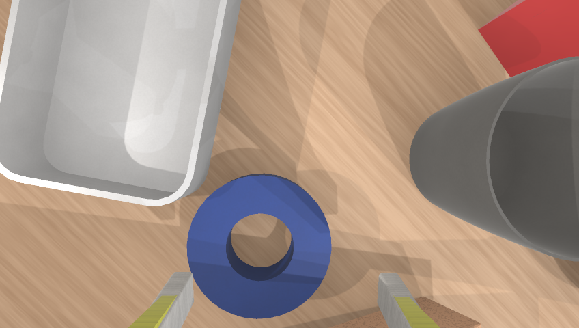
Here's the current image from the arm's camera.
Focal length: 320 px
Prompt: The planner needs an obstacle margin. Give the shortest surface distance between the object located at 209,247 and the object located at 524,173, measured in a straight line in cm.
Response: Around 5.1 centimetres.

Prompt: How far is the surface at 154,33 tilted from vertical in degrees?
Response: Around 90°.

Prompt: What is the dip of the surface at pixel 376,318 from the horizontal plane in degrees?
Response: Around 90°.

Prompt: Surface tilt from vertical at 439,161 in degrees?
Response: Around 4°.

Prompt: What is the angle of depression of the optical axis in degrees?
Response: Around 87°.

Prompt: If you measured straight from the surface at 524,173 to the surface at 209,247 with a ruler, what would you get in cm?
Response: Around 16.5 centimetres.

